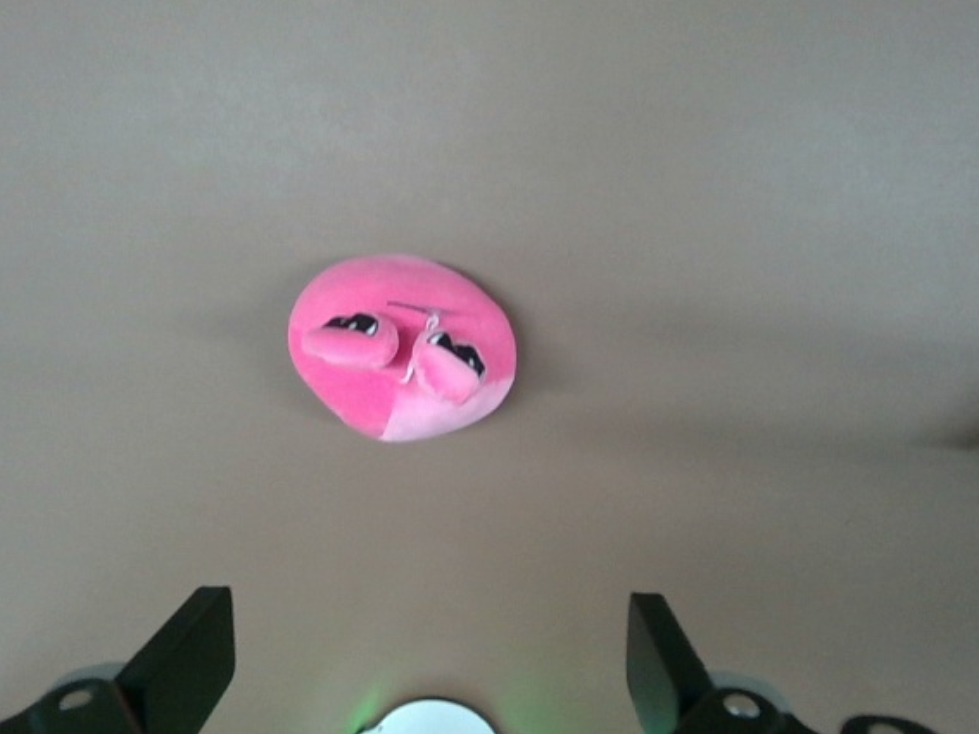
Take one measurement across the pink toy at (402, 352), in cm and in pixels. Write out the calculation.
True span ~ 14.6 cm
Edge pixels: (402, 256), (402, 439)
Apparent span = 439 - 256 = 183 px
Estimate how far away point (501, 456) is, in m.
0.64
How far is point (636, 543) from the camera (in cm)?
65.5
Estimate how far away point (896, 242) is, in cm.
57.5
